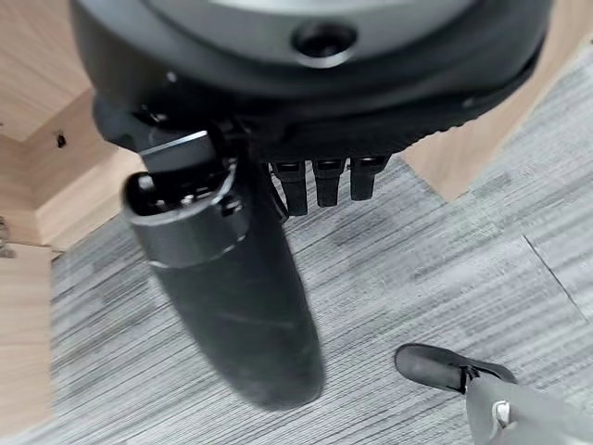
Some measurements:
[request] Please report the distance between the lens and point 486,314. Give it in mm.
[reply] 525 millimetres
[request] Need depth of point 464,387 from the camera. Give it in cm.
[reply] 46.4 centimetres
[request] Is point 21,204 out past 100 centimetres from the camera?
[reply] no
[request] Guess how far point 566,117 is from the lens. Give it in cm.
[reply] 54.8 centimetres
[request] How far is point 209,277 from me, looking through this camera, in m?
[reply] 0.066 metres
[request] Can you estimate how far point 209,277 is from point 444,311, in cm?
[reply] 58.5 centimetres
